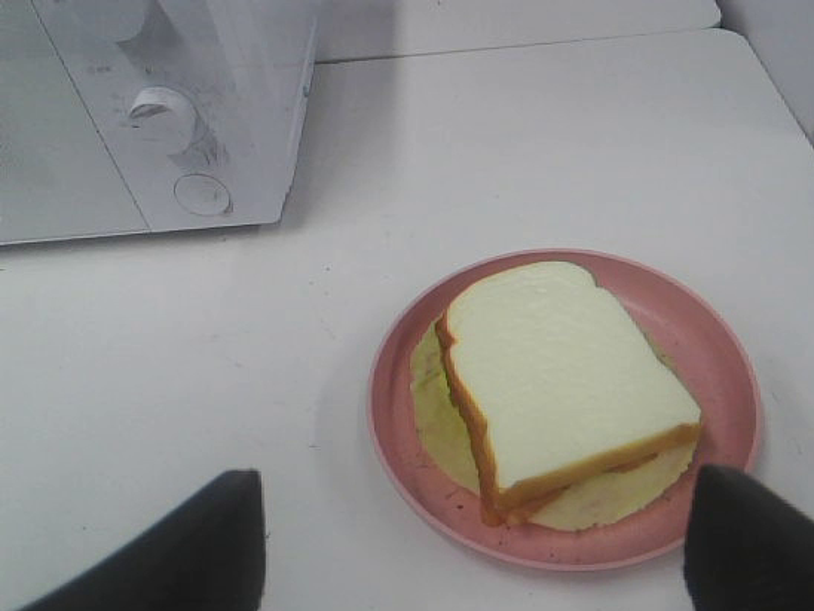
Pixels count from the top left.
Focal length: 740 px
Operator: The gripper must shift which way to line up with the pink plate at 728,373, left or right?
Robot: right
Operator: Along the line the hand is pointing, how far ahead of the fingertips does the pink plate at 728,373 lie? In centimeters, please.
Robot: around 27.1 cm
